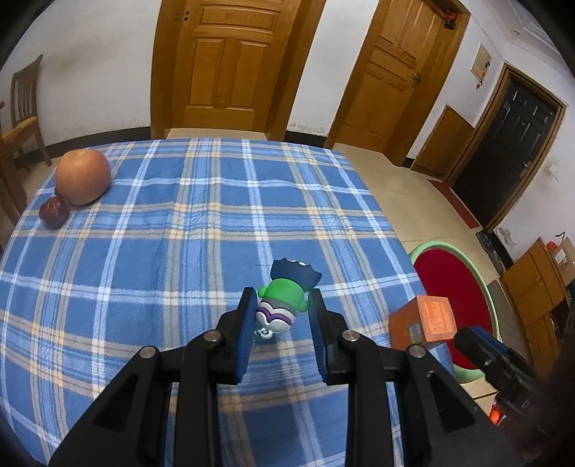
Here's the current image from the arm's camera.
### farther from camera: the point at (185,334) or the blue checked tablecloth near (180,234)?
The blue checked tablecloth near (180,234)

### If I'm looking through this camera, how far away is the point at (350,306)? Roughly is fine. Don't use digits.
Nineteen centimetres

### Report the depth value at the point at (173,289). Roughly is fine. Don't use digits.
Sixteen centimetres

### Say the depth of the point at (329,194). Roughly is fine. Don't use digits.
Thirty centimetres

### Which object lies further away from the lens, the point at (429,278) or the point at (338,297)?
The point at (429,278)

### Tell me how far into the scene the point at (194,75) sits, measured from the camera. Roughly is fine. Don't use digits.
One hundred seventeen centimetres

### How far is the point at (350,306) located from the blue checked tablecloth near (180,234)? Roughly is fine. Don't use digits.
Eighteen centimetres

